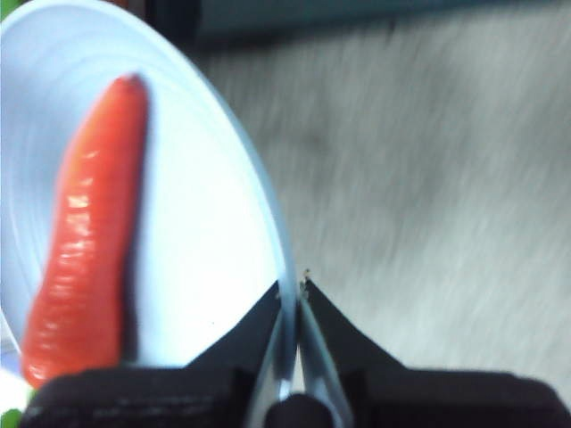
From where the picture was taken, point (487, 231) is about 0.20m away.
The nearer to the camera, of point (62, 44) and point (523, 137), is point (62, 44).
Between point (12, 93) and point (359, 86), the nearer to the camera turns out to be point (12, 93).
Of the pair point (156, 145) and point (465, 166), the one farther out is point (465, 166).
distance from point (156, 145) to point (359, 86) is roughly 0.12m
